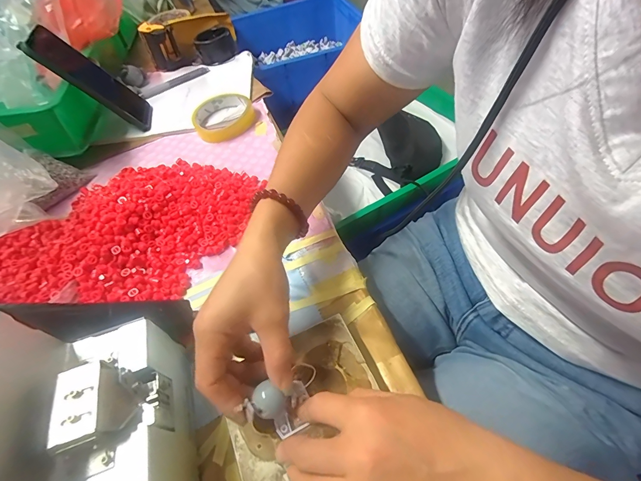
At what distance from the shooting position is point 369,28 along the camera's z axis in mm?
262

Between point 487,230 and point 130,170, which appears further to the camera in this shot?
point 130,170

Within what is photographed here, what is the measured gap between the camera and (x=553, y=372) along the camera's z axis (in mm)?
312

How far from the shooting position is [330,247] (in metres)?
0.37

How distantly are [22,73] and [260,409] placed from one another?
609 mm

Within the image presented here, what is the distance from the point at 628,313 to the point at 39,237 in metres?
0.57

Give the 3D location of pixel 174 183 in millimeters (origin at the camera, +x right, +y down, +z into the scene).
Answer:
(-185, -72, 428)

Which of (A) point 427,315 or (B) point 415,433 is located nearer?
(B) point 415,433

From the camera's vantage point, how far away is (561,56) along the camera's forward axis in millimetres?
163

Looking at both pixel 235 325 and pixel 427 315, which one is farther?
pixel 427 315

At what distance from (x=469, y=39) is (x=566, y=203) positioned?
0.11 metres

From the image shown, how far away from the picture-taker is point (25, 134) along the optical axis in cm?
49.7

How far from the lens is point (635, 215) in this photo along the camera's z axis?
5.95 inches

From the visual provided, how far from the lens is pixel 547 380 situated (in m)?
0.31

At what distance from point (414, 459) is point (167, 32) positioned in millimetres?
774

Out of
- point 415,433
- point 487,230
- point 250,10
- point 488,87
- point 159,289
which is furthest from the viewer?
point 250,10

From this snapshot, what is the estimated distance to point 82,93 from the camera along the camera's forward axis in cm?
51.1

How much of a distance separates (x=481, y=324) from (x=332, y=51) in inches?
37.42

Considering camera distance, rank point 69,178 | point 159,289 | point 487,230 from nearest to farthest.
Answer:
point 487,230 → point 159,289 → point 69,178

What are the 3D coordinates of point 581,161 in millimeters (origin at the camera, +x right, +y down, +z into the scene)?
(129, -39, 162)

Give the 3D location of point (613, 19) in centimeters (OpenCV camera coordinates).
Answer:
(12.8, -9.7, 14.1)

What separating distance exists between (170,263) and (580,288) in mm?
373

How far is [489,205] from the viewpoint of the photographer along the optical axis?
0.809 feet
